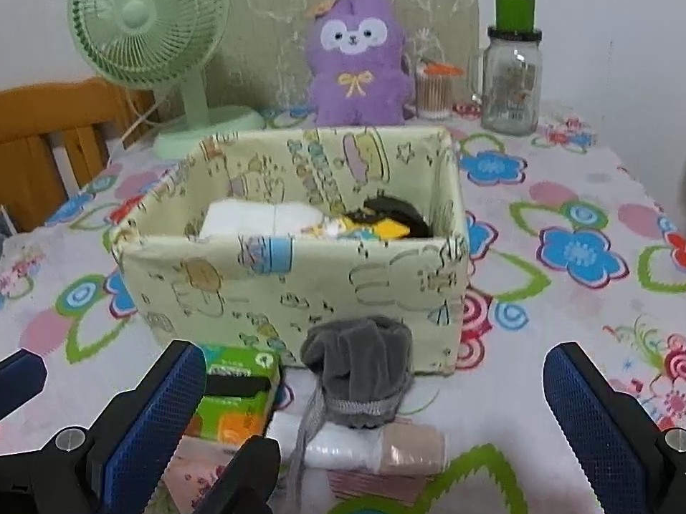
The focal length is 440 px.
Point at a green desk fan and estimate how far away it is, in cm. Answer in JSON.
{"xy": [148, 21], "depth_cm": 41.7}
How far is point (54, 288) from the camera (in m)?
0.33
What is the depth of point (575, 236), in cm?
36.0
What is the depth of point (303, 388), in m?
0.25
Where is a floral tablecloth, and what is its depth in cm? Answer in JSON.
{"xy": [578, 192], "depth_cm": 42.6}
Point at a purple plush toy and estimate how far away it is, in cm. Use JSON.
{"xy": [356, 64], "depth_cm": 54.5}
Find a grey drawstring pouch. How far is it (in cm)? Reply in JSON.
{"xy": [360, 368], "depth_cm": 20.2}
